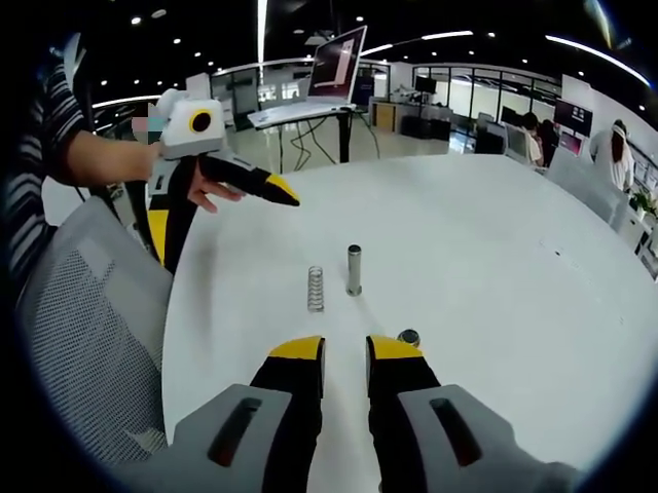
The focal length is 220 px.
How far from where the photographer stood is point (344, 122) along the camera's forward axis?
70.7cm

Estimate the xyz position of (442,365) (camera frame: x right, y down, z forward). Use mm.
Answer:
(90, 105, 150)

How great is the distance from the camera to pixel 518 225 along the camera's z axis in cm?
30.9

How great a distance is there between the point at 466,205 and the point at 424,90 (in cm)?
470.1

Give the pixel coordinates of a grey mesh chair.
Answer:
[94,309]

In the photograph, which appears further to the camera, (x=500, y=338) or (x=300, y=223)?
(x=300, y=223)

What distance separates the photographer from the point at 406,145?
366.2 centimetres

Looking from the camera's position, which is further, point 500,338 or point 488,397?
point 500,338

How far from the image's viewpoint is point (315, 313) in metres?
0.203

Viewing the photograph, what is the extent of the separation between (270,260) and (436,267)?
0.205 m

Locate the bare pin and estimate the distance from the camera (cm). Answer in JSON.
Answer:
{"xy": [355, 269], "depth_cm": 20.1}

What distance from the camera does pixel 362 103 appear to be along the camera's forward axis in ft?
15.024

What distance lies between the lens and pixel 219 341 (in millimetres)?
175

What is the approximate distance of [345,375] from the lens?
0.153 metres

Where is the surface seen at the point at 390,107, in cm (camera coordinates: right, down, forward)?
(113.5, -295.4, 396.8)

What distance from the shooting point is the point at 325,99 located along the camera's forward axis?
1.867ft

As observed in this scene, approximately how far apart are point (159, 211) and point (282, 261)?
0.526 feet

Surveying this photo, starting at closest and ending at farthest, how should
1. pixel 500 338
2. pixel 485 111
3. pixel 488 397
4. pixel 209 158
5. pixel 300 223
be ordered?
pixel 488 397
pixel 500 338
pixel 209 158
pixel 300 223
pixel 485 111

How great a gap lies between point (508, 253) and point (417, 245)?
151mm
